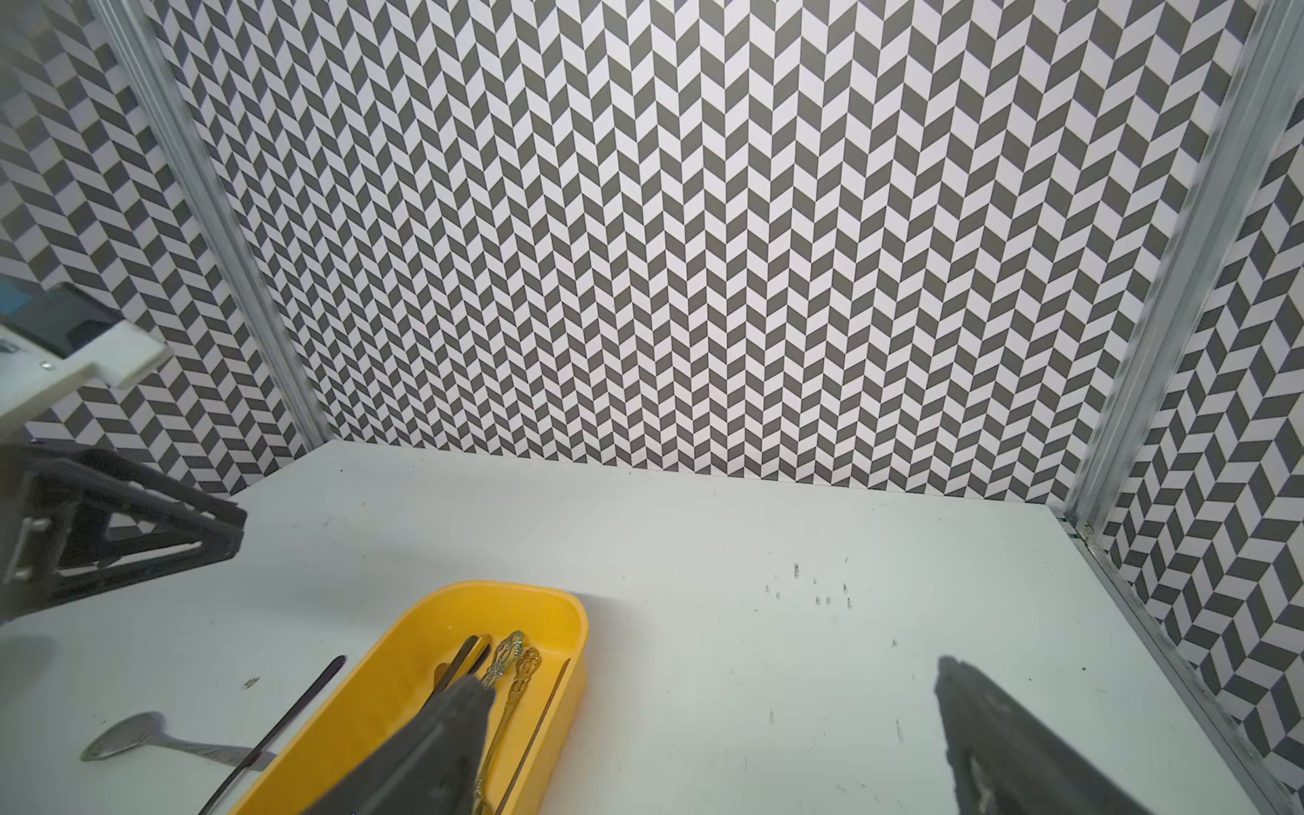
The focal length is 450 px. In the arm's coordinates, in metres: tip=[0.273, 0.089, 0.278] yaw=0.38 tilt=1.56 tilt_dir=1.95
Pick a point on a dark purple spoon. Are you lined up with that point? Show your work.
Dark purple spoon: at (280, 725)
Where the gripper would land if lowered vertically: below the image
Gap right in the image ≈ -0.324 m
Gap up in the image ≈ 0.155 m
Image right, in the arm's axes = (cos(yaw), sin(yaw)) = (cos(0.38), sin(0.38)) = (0.929, 0.371)
Image up, in the arm's axes = (-sin(yaw), cos(yaw)) = (-0.371, 0.929)
Move = gap right * image right + gap up * image up = -0.324 * (0.929, 0.371) + 0.155 * (-0.371, 0.929) = (-0.359, 0.024) m
New position = tip + move = (0.273, 0.089) + (-0.359, 0.024) = (-0.086, 0.113) m
Length of the move = sqrt((-0.359)^2 + 0.024^2) = 0.360 m
Lined up (within 0.02 m)? 0.360 >= 0.02, so no
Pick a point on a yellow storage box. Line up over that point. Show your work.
Yellow storage box: at (416, 655)
Where the gripper would land if lowered vertically: below the image
Gap right in the image ≈ -0.236 m
Gap up in the image ≈ 0.203 m
Image right, in the arm's axes = (cos(yaw), sin(yaw)) = (cos(0.38), sin(0.38)) = (0.929, 0.371)
Image up, in the arm's axes = (-sin(yaw), cos(yaw)) = (-0.371, 0.929)
Move = gap right * image right + gap up * image up = -0.236 * (0.929, 0.371) + 0.203 * (-0.371, 0.929) = (-0.295, 0.101) m
New position = tip + move = (0.273, 0.089) + (-0.295, 0.101) = (-0.022, 0.190) m
Length of the move = sqrt((-0.295)^2 + 0.101^2) = 0.312 m
Lined up before moving (within 0.02 m)? 0.312 >= 0.02, so no
